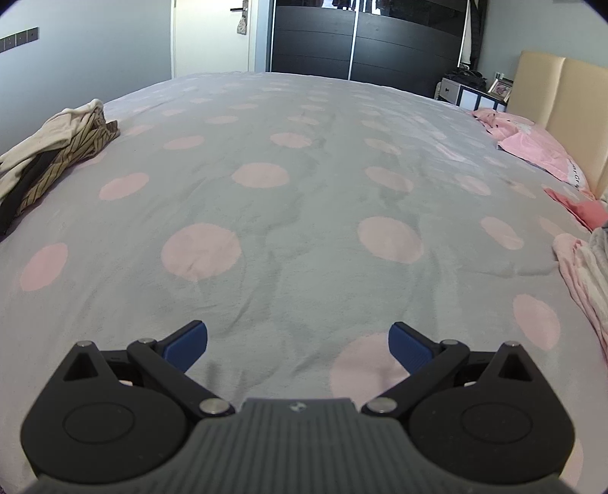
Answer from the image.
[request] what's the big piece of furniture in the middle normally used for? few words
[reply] sleeping on
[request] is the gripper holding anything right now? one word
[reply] No
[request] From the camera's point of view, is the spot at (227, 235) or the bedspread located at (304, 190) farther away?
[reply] the bedspread located at (304, 190)
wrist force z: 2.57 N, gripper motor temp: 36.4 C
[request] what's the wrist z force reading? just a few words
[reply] 2.57 N
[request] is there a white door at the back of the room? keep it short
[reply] yes, there is
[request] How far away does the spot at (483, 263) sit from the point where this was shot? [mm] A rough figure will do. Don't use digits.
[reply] two hundred forty-four millimetres
